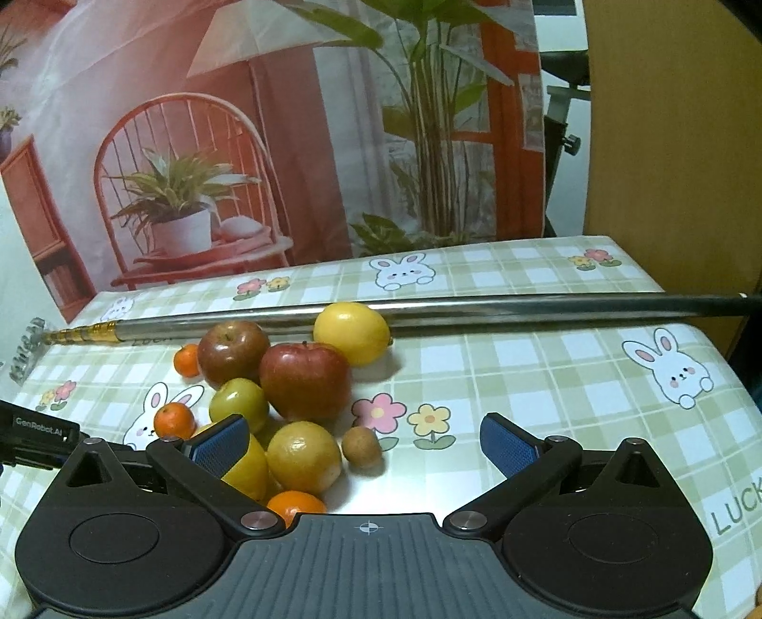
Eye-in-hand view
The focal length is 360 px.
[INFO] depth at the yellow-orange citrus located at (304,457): 20 centimetres.
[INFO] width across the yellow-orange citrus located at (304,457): 5 centimetres.
